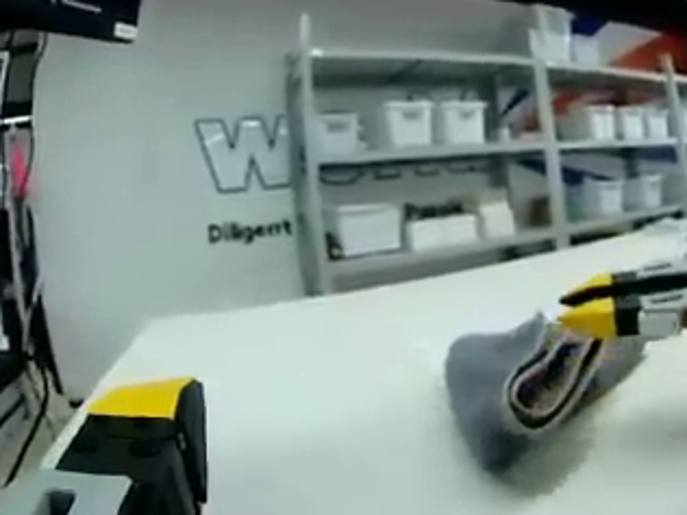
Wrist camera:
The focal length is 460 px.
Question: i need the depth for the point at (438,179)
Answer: 315 cm

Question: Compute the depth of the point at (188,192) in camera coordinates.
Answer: 275 cm

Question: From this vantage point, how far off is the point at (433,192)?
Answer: 315 cm

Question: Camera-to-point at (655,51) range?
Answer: 376 cm

